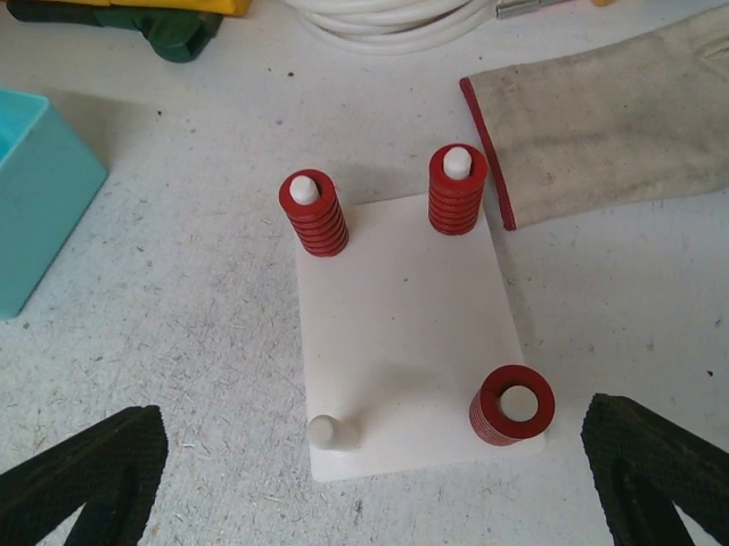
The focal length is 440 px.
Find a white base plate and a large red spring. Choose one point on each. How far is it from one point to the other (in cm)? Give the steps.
White base plate: pixel (408, 323), depth ≈ 25.3 cm
Large red spring: pixel (314, 215), depth ≈ 23.1 cm
Difference across the image ≈ 7.8 cm
Depth difference = 25.3 − 23.1 = 2.2 cm
Total distance = √(difference across the image² + depth difference²) = √(7.8² + 2.2²) = 8.1 cm
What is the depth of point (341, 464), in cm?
22.8
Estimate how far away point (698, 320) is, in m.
0.246
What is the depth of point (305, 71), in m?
0.358
